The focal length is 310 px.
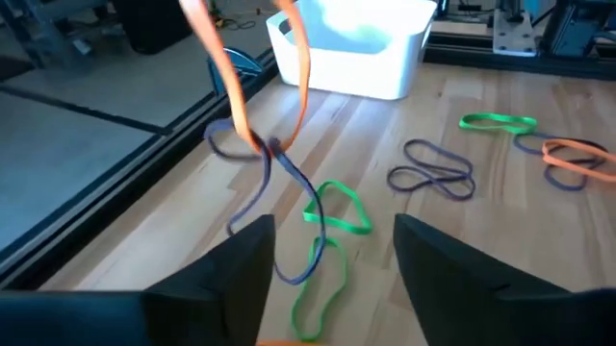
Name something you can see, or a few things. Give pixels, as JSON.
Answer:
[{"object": "dark band", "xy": [292, 170]}, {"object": "orange rubber band", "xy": [294, 67]}, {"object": "green band", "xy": [332, 206]}]

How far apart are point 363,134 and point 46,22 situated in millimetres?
3260

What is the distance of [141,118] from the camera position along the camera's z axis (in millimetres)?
2091

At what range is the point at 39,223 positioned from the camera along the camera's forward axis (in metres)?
1.439

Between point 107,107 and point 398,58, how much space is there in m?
2.494

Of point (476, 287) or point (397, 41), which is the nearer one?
point (476, 287)

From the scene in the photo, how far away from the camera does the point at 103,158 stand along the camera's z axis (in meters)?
1.786

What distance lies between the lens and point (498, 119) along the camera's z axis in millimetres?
336

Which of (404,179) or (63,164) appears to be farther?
(63,164)

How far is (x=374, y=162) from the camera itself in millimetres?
302

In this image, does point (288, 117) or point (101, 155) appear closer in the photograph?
point (288, 117)

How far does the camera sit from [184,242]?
0.248m

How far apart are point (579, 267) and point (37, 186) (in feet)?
7.113

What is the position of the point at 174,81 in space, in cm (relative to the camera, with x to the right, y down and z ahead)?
(-108.8, -76.1, 249.3)

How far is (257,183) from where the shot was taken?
293mm

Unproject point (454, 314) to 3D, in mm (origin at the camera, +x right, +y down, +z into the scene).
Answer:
(33, 32, 70)

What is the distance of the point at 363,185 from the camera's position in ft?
0.921

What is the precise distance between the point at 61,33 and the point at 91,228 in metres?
3.346
